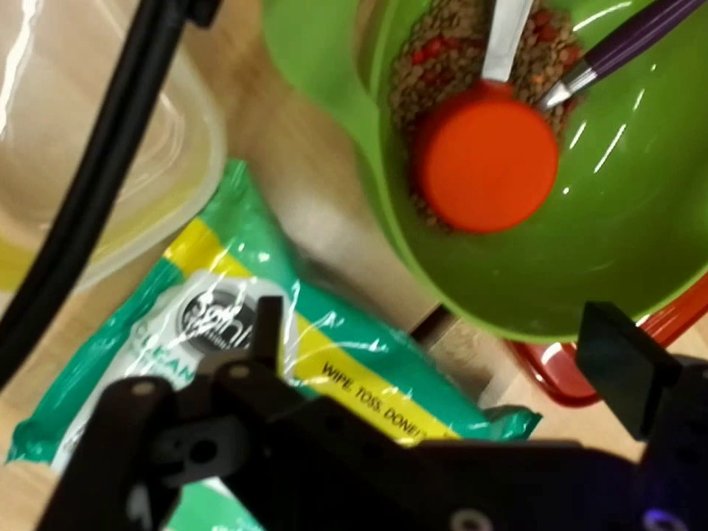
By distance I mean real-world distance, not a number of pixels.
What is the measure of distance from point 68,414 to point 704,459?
0.735ft

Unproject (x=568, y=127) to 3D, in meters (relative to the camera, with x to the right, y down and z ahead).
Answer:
(0.110, -0.070, 0.280)

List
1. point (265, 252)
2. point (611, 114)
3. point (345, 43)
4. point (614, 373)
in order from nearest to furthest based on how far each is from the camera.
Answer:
point (614, 373)
point (345, 43)
point (265, 252)
point (611, 114)

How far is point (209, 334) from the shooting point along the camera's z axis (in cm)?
23.0

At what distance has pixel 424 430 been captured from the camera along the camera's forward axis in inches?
10.06

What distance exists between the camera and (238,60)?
24.7 centimetres

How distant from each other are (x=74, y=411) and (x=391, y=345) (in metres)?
0.140

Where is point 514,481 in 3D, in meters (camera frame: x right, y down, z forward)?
(0.026, 0.036, 0.090)

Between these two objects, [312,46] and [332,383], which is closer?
[312,46]

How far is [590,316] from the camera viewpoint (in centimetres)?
15.8

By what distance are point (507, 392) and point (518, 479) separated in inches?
10.85

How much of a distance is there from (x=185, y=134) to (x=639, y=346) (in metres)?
0.200

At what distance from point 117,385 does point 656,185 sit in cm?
26.1

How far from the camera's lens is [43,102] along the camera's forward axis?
0.754 feet

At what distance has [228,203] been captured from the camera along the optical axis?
0.233 m

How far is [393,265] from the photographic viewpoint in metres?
0.300

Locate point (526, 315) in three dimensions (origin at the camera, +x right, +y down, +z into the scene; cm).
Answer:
(7.6, 2.2, 24.1)

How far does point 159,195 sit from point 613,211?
22.3 centimetres

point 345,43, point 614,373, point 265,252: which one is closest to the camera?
point 614,373

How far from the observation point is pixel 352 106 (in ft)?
0.592

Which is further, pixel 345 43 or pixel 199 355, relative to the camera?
pixel 199 355

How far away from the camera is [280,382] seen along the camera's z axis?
0.113 meters

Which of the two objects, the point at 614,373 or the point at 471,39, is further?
the point at 471,39
